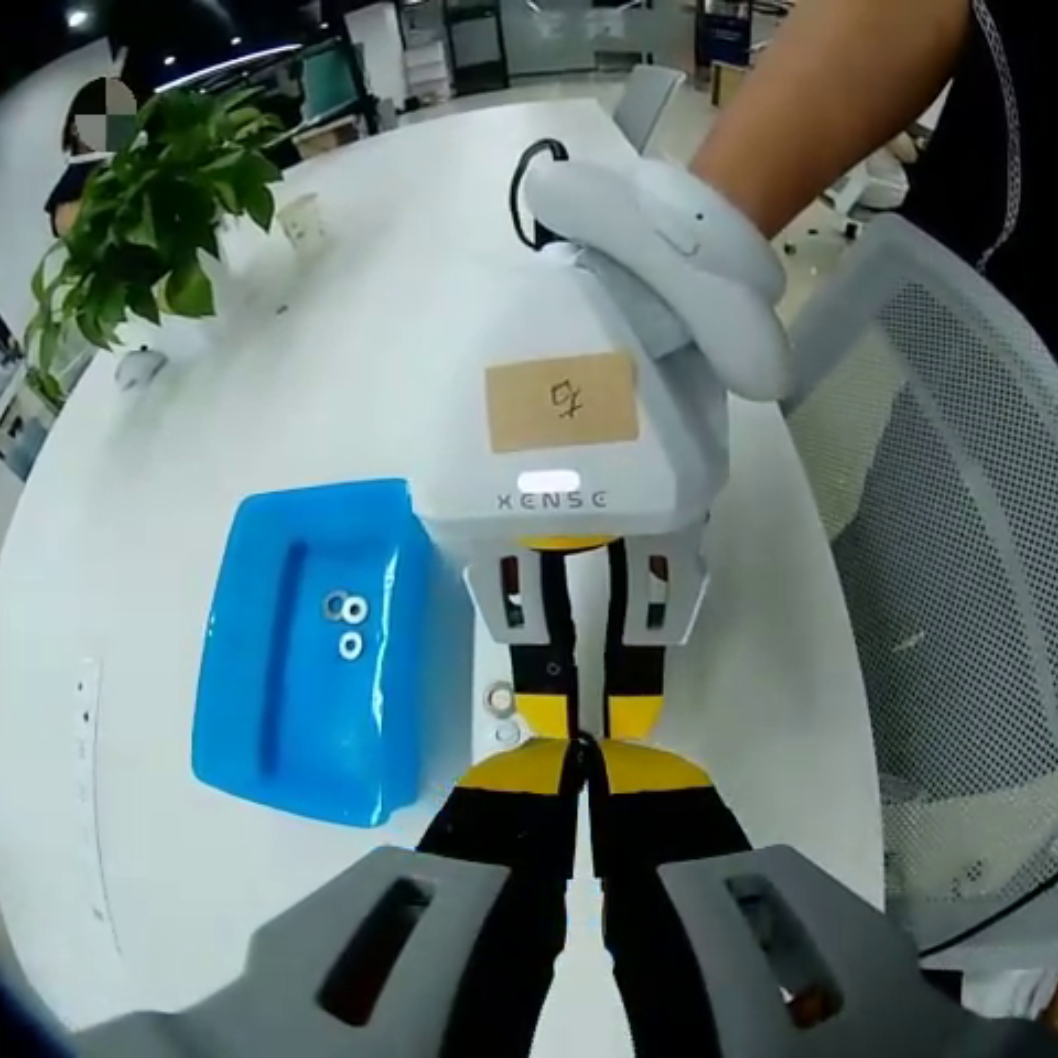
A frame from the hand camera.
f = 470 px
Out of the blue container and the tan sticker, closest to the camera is the tan sticker.
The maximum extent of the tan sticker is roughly 2.4 cm.
